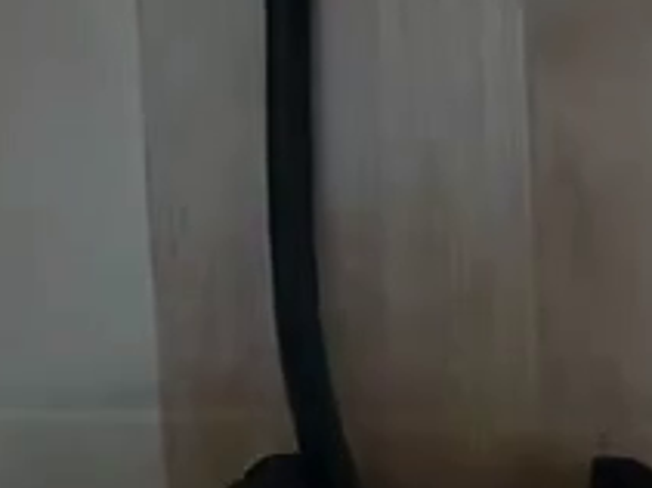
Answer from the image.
Need depth of pixel <180, 134> from the camera.
A) 11.3 centimetres B) 7.3 centimetres
Answer: A
Range to pixel <196, 264>?
A) 18.4 centimetres B) 11.2 centimetres
Answer: B
Is distance camera to pixel <248, 273> smaller than 17 centimetres?
A) Yes B) No
Answer: A
